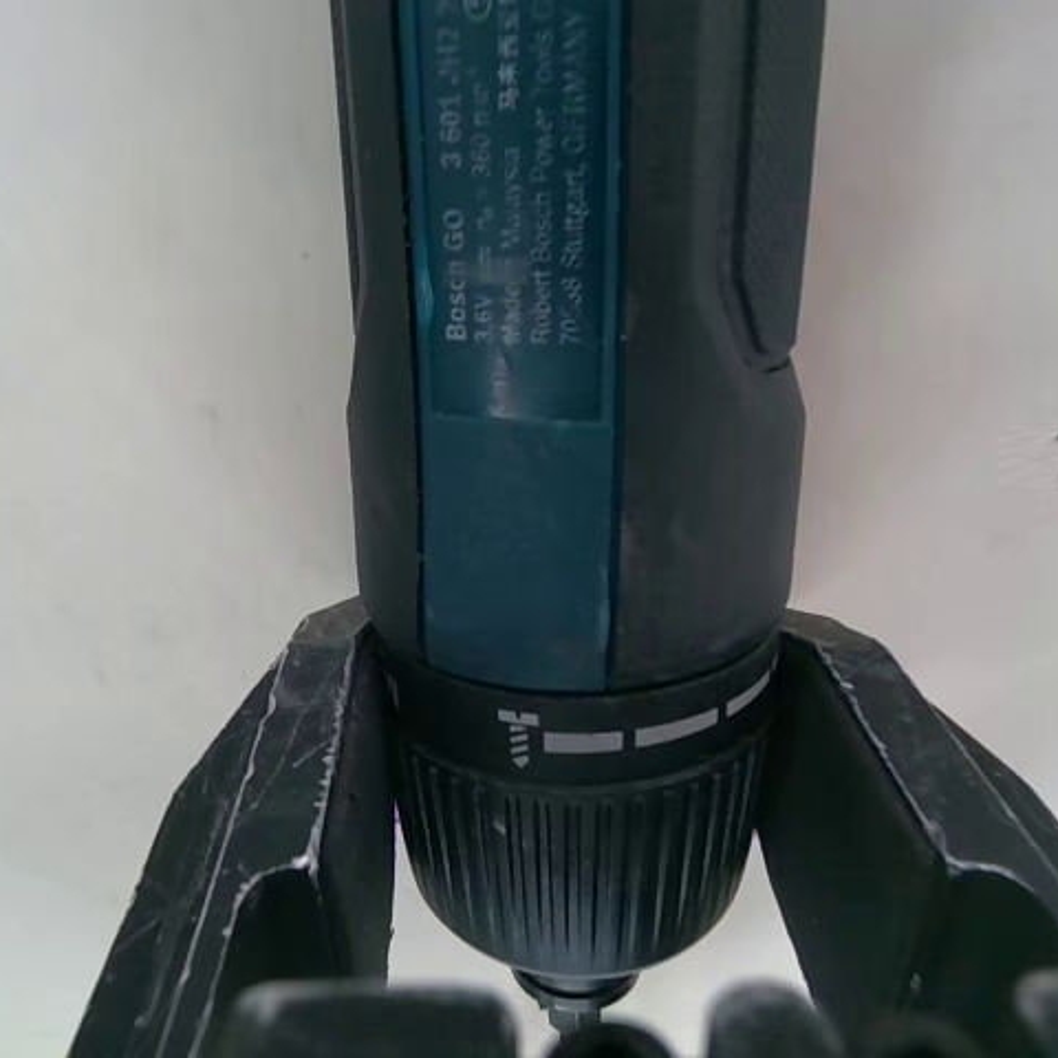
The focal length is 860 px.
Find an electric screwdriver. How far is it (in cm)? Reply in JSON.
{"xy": [576, 175], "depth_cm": 5.9}
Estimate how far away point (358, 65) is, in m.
0.064
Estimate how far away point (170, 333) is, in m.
0.091
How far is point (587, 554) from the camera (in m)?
0.066
